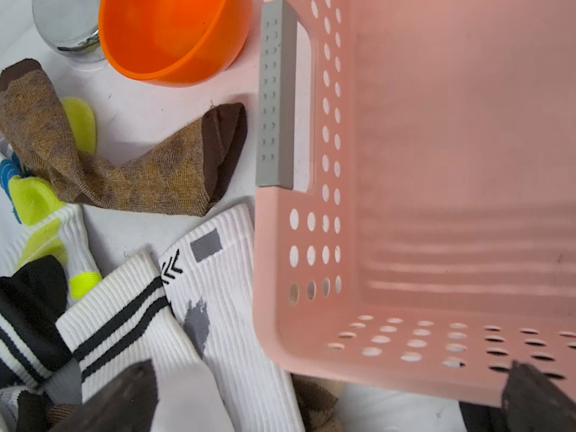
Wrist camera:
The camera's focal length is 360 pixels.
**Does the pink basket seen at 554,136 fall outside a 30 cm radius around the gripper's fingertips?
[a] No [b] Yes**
a

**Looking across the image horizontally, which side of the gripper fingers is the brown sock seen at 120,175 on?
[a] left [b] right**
a

